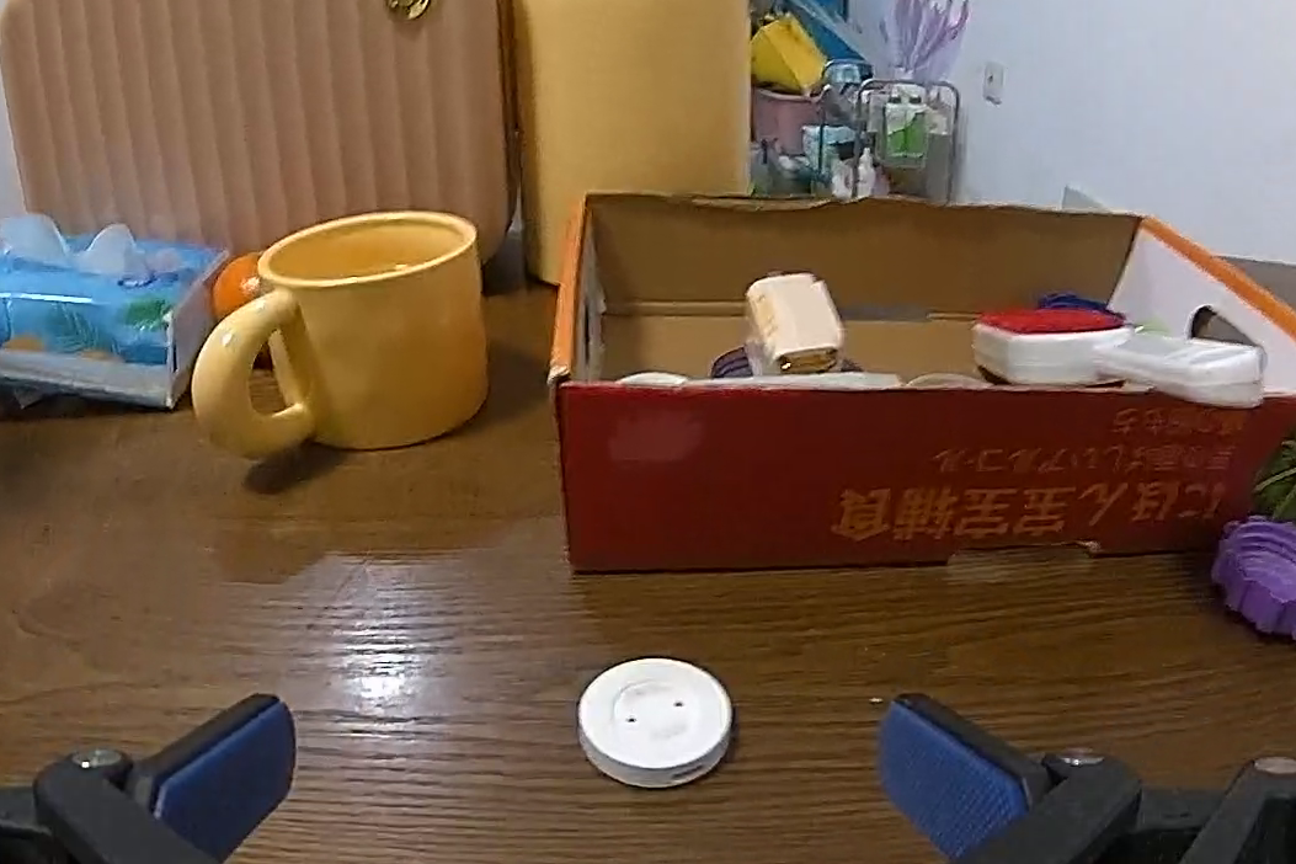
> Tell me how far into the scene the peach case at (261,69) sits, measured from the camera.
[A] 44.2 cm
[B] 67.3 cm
A
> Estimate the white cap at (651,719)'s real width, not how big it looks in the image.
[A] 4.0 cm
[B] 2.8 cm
A
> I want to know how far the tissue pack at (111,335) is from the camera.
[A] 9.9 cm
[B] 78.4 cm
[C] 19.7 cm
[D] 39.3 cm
D
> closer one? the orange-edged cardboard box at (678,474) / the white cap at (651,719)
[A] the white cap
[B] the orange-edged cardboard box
A
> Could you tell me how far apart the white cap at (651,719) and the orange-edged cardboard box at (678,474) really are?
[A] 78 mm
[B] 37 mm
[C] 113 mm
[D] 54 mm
A
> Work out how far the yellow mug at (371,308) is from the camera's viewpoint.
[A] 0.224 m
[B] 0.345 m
B
